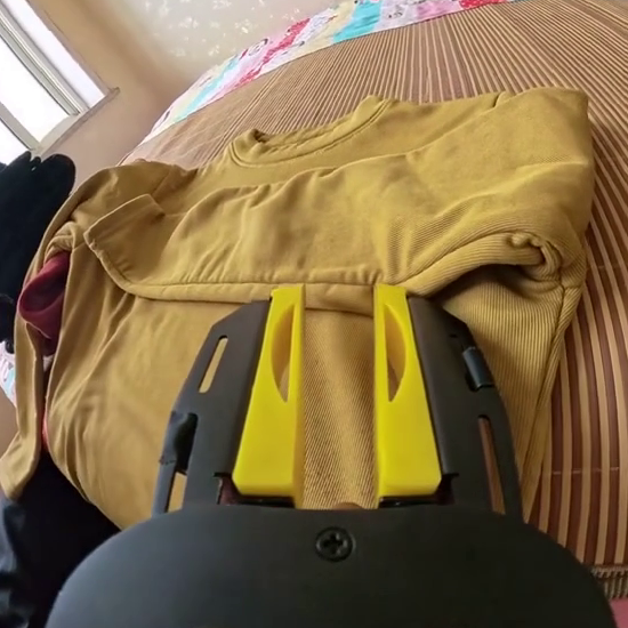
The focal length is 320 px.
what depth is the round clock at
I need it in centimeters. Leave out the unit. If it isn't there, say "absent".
absent
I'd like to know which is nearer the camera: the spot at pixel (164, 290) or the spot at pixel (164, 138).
spot at pixel (164, 290)
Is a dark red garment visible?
Yes
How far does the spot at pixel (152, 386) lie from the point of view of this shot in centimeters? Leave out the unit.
22.1
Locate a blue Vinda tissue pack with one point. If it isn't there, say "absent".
absent
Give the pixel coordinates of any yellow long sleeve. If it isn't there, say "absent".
(356, 218)
